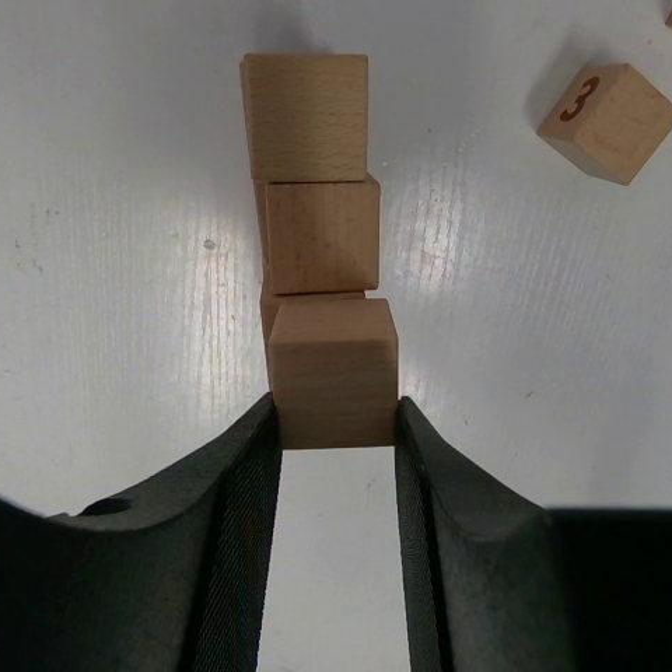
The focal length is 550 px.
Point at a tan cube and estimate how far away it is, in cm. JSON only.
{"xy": [321, 224], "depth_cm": 14.6}
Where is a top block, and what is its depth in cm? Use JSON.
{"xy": [304, 98], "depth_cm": 13.2}
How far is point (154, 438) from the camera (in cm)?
25.0
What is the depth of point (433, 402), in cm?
26.0
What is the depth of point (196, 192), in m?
0.21
